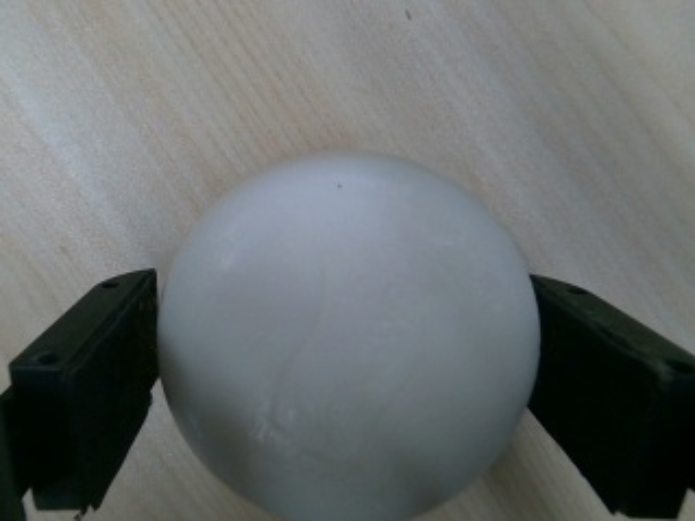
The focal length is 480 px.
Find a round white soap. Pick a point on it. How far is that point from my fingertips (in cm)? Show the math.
Where the fingertips would meet: at (324, 288), depth ≈ 11.2 cm
Round white soap: at (349, 310), depth ≈ 6.3 cm
Forward = object depth - fingertip depth = 6.3 - 11.2 = -4.9 cm
Right of the fingertips ≈ 0.0 cm
Down from the fingertips ≈ 0.0 cm
Total distance = sqrt(forward^2 + right^2 + down^2) = sqrt((-4.9)^2 + 0.0^2 + 0.0^2) = 4.9 cm
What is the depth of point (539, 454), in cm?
11.5
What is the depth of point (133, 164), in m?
0.108
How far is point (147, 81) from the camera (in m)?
0.106
